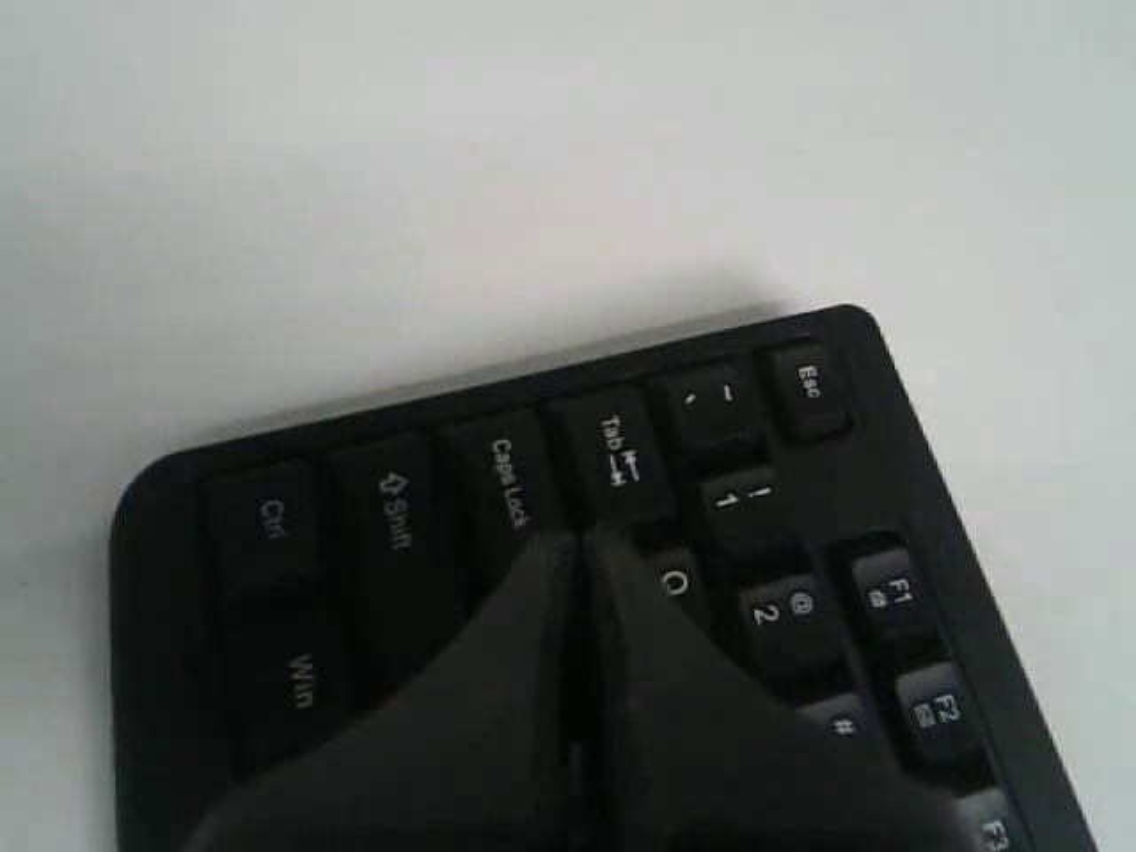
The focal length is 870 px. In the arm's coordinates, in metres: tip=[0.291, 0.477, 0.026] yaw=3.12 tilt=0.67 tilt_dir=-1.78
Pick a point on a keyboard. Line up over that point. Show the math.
Keyboard: at (444, 496)
Where the gripper would land: (542, 640)
Error right in the picture: about -0.018 m
Error up in the picture: about 0.022 m
Picture right, in the arm's axes = (cos(yaw), sin(yaw)) = (cos(3.12), sin(3.12)) = (-1.000, 0.022)
Picture up, in the arm's axes = (-sin(yaw), cos(yaw)) = (-0.022, -1.000)
Move = error right * picture right + error up * picture up = -0.018 * (-1.000, 0.022) + 0.022 * (-0.022, -1.000) = (0.018, -0.022) m
New position = tip + move = (0.291, 0.477) + (0.018, -0.022) = (0.309, 0.455) m
Distance to move = sqrt(0.018^2 + (-0.022)^2) = 0.028 m
Already lined up (within 0.02 m)? 0.028 >= 0.02, so no
